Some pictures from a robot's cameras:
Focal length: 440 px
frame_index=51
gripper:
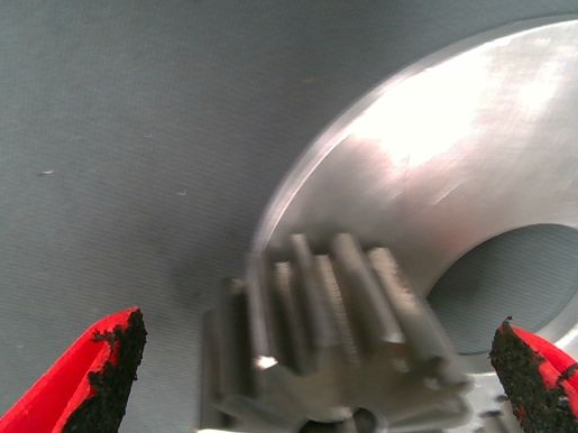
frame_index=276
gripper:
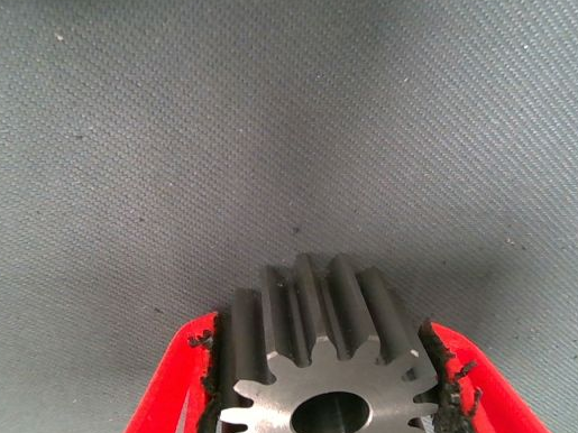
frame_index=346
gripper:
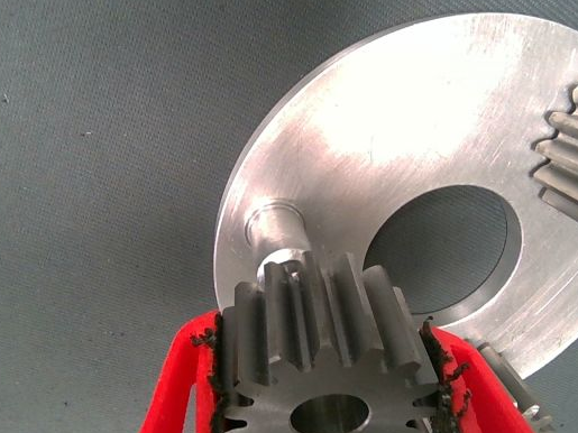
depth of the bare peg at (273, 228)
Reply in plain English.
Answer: I'd say 4.4 inches.
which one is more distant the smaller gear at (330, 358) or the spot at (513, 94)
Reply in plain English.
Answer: The spot at (513, 94) is the farther one.
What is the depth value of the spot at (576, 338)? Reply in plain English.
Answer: 6.3 inches from the camera.
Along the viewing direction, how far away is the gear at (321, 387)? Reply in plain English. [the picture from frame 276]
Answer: 2.9 inches, roughly.
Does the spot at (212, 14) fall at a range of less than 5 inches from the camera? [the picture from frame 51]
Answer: yes
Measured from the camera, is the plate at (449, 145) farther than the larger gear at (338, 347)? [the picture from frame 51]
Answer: yes
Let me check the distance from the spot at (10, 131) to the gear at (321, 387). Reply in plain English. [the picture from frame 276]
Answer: roughly 2.8 inches
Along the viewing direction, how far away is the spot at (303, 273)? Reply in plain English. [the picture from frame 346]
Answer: Maybe 3.4 inches.
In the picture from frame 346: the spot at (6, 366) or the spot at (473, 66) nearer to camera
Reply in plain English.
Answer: The spot at (473, 66) is nearer.
